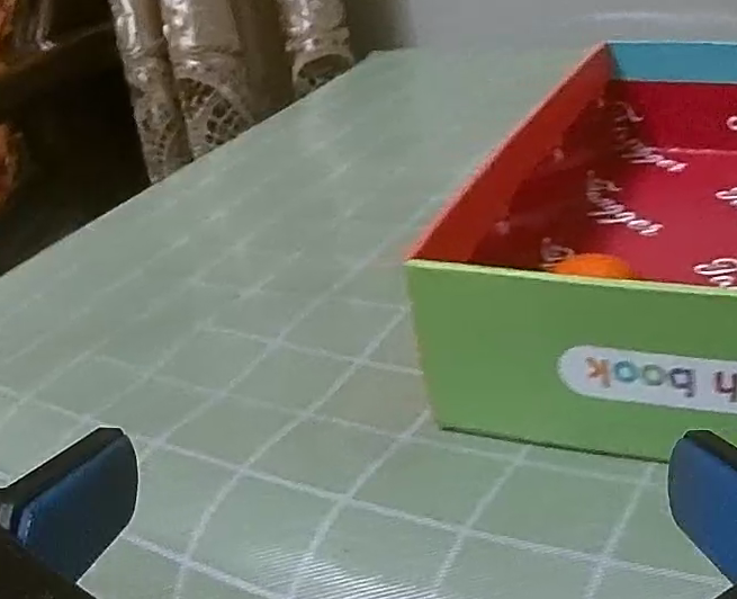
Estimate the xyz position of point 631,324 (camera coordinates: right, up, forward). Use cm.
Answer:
(6.6, -0.7, 20.5)

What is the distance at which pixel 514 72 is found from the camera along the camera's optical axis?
0.608m

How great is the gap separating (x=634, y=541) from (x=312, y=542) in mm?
85

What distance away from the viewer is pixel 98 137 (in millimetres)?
822

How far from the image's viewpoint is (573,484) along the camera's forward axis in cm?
22.4

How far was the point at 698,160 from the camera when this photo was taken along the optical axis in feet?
1.302

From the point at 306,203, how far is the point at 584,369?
254mm

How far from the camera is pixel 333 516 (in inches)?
9.09

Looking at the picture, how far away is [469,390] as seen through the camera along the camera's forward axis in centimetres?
24.4

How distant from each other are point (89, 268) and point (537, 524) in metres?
0.290

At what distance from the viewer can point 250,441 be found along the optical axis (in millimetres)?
269

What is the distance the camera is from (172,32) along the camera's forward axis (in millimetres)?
719

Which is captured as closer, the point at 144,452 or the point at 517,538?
the point at 517,538

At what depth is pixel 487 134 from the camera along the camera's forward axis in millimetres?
494

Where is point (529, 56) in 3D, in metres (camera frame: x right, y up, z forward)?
(0.126, 0.189, 0.635)

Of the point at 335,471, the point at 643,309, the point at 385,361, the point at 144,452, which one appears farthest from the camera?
the point at 385,361

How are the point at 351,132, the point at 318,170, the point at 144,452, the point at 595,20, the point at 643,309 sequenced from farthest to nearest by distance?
1. the point at 595,20
2. the point at 351,132
3. the point at 318,170
4. the point at 144,452
5. the point at 643,309

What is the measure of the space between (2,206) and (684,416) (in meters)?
0.768

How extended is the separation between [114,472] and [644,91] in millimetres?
362

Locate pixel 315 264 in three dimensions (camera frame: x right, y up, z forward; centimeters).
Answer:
(-2.4, 1.6, 38.0)

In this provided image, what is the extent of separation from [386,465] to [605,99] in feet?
0.809

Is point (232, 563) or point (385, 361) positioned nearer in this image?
point (232, 563)
